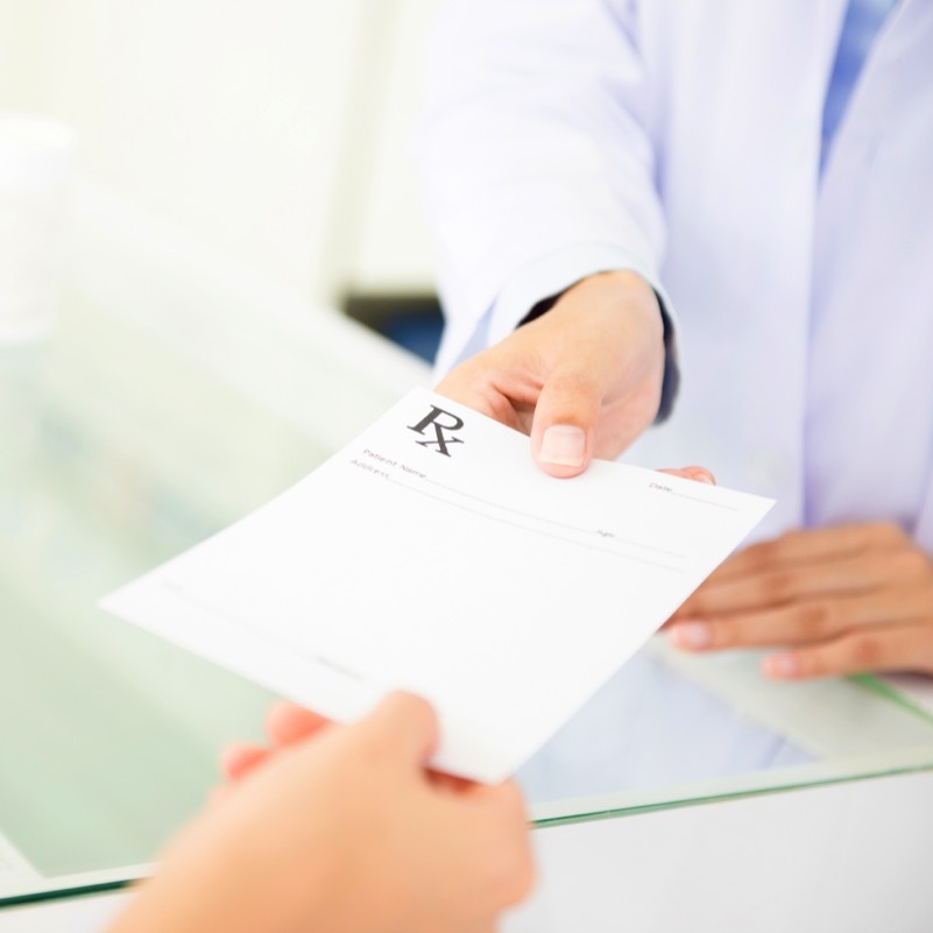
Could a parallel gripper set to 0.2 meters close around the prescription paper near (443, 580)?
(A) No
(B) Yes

B

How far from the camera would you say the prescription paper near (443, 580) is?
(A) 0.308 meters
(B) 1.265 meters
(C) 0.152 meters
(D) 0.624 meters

D

